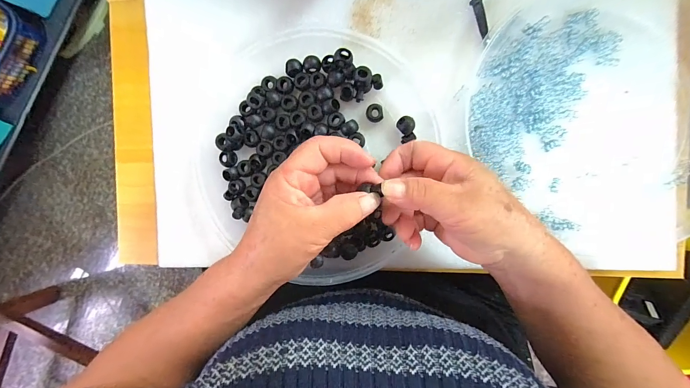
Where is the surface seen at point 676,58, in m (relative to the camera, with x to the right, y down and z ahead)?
(0.321, -0.131, 0.287)

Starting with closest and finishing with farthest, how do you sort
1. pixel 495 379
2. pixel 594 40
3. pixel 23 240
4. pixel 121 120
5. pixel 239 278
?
pixel 495 379 → pixel 239 278 → pixel 594 40 → pixel 121 120 → pixel 23 240

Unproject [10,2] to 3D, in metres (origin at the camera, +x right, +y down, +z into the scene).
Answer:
(-0.908, -0.520, 0.803)

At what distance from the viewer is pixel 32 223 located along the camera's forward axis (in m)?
1.001

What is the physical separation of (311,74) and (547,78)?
23.2 centimetres

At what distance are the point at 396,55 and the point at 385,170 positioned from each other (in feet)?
0.494

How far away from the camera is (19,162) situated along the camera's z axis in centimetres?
101.0

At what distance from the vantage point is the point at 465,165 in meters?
0.202

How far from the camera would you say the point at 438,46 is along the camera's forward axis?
0.302 meters

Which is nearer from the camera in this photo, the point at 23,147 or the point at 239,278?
the point at 239,278

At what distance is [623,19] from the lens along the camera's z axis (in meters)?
0.286

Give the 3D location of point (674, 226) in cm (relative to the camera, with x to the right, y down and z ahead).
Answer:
(31.7, 3.2, 28.5)

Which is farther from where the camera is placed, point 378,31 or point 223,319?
point 378,31

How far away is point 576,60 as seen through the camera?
0.943 ft

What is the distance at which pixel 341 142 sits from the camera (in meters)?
0.197

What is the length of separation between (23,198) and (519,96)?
146.6 centimetres

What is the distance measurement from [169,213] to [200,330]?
0.527 ft

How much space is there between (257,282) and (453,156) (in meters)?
0.161

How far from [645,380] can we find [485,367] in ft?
0.435

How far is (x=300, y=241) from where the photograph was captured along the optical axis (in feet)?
0.612

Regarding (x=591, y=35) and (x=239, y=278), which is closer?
(x=239, y=278)

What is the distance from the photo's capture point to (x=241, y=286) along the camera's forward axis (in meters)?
0.200

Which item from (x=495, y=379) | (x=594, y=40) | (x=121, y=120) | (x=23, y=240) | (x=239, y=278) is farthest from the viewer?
(x=23, y=240)
